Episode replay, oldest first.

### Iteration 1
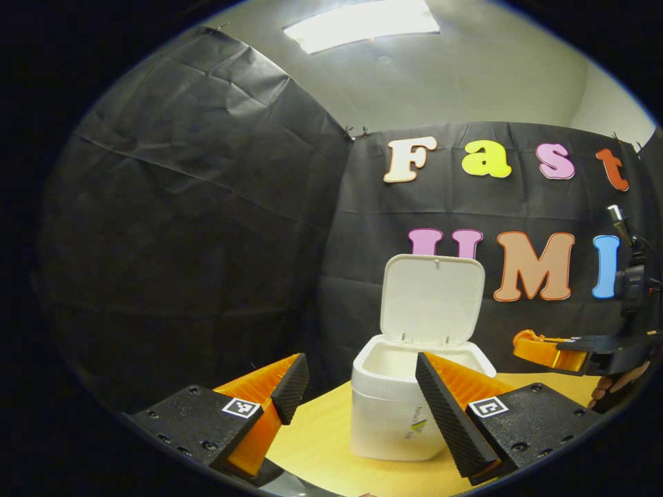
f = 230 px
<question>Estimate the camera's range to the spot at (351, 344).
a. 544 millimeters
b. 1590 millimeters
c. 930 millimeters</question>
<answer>c. 930 millimeters</answer>
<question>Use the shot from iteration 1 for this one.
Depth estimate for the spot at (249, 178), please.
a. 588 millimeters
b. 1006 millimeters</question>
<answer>a. 588 millimeters</answer>
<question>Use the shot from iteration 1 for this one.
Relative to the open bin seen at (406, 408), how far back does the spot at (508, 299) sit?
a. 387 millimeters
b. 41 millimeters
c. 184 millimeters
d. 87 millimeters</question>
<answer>a. 387 millimeters</answer>

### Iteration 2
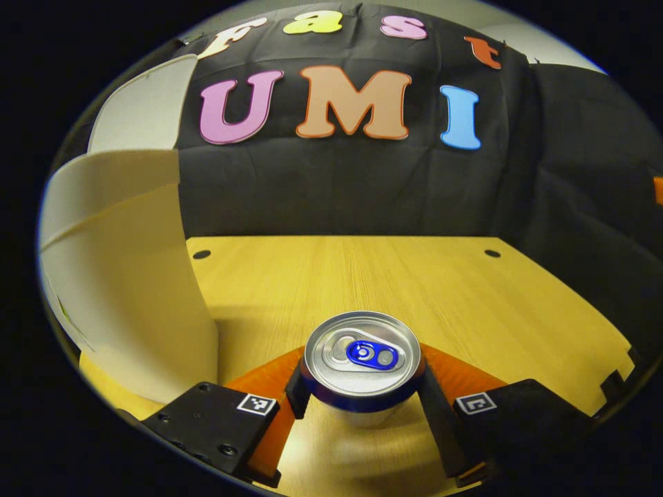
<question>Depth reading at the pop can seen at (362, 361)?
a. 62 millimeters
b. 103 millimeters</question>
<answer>b. 103 millimeters</answer>
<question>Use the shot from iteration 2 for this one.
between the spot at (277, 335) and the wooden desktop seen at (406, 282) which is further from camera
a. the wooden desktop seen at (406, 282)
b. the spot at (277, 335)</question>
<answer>a. the wooden desktop seen at (406, 282)</answer>

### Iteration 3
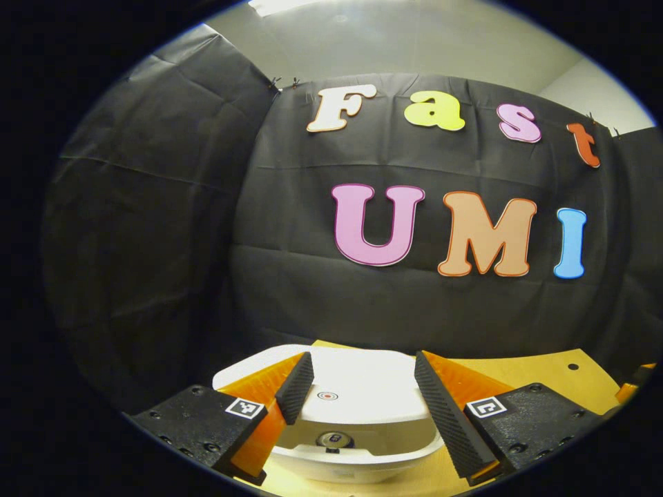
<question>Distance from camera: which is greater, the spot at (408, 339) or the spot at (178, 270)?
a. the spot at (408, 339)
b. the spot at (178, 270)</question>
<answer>a. the spot at (408, 339)</answer>
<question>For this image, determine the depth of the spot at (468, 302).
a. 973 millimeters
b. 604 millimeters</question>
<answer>b. 604 millimeters</answer>
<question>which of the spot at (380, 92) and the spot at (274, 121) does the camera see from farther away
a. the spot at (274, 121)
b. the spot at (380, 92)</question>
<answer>a. the spot at (274, 121)</answer>
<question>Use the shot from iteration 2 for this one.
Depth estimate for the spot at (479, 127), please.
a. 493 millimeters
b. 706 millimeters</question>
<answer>a. 493 millimeters</answer>
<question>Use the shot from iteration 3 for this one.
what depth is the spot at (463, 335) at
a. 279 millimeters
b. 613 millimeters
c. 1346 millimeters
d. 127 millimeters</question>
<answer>b. 613 millimeters</answer>
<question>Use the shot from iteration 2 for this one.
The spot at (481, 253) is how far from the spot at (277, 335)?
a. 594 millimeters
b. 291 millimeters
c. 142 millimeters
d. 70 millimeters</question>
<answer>a. 594 millimeters</answer>
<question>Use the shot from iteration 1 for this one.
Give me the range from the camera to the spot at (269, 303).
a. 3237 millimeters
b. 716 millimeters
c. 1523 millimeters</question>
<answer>b. 716 millimeters</answer>
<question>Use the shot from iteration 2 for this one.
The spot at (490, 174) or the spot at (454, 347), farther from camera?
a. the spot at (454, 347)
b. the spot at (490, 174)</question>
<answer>b. the spot at (490, 174)</answer>
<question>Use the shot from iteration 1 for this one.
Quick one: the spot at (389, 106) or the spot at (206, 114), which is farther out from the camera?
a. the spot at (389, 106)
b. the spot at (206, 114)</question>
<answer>a. the spot at (389, 106)</answer>
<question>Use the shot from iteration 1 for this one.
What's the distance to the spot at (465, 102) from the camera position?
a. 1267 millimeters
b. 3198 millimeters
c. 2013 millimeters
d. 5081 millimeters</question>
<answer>a. 1267 millimeters</answer>
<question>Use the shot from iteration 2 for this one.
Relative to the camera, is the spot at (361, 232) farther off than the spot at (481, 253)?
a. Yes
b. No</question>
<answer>a. Yes</answer>
